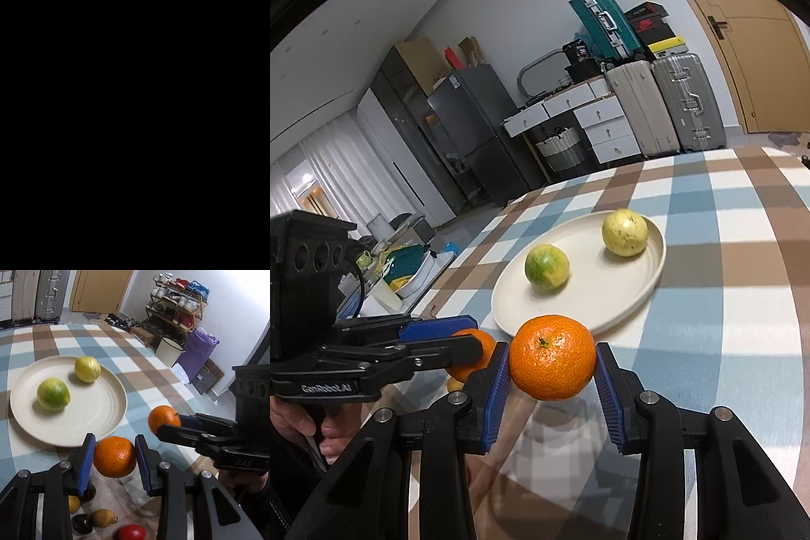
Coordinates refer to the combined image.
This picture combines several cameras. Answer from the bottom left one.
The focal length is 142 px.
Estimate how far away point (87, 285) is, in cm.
166.5
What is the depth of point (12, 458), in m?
0.143
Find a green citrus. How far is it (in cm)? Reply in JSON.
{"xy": [52, 394], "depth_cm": 18.4}
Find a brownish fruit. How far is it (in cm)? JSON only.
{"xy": [103, 518], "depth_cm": 11.5}
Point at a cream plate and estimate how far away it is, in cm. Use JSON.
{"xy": [109, 422], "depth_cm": 22.5}
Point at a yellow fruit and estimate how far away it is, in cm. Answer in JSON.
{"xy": [87, 369], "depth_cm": 24.4}
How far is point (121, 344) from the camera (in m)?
0.453
